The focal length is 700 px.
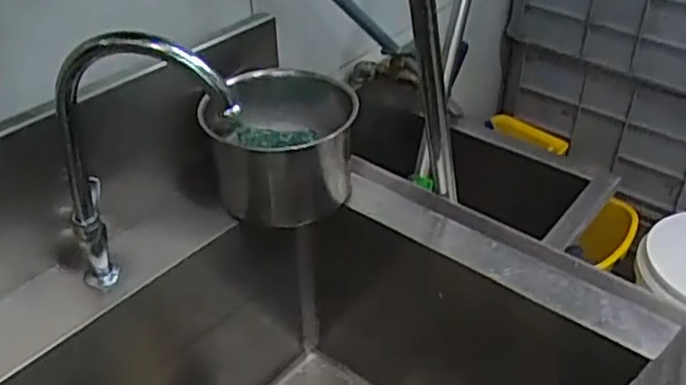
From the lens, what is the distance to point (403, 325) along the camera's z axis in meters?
0.900

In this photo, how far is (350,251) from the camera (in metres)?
0.831

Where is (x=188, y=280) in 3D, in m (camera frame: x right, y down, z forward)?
(-0.175, 0.100, 0.789)

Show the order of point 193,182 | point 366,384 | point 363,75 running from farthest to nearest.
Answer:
point 363,75, point 366,384, point 193,182

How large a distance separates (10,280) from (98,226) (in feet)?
0.469

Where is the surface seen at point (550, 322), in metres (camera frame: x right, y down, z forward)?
(0.198, 0.124, 0.666)

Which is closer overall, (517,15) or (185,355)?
(185,355)

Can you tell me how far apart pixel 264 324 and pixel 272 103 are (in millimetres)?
285

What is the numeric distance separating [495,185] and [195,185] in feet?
1.762

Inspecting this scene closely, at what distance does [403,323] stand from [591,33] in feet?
2.695

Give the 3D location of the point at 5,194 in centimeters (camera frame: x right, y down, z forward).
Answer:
(-33.0, 0.2, 67.7)

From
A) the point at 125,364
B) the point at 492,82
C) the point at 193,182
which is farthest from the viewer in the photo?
the point at 492,82

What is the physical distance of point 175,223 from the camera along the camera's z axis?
2.706 ft

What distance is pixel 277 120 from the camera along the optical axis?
2.824 feet

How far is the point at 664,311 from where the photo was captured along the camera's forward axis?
66.6 cm

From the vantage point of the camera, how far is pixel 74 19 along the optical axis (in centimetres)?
90.8

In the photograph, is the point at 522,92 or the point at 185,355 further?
the point at 522,92

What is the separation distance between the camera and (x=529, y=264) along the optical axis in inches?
28.56

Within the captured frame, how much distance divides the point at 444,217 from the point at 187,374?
0.366 metres

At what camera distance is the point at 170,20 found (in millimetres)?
953

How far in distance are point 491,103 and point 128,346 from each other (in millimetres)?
1108

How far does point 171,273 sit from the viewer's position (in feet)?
2.509

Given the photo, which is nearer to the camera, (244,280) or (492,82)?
(244,280)
